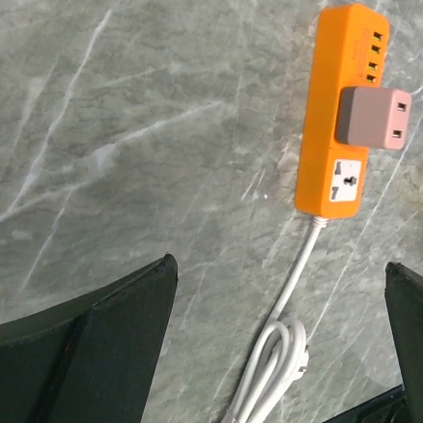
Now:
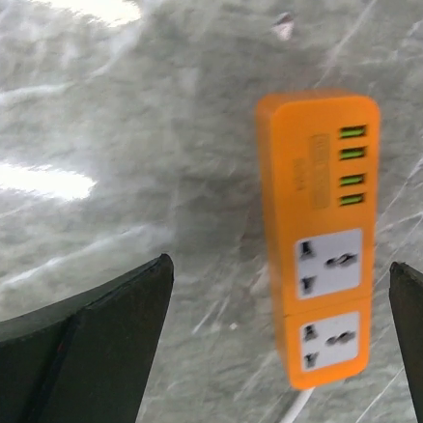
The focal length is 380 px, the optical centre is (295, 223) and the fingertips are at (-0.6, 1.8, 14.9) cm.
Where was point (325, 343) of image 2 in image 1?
[343, 181]
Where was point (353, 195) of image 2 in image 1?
[371, 76]
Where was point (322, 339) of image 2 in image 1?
[342, 176]
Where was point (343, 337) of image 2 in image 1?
[351, 180]
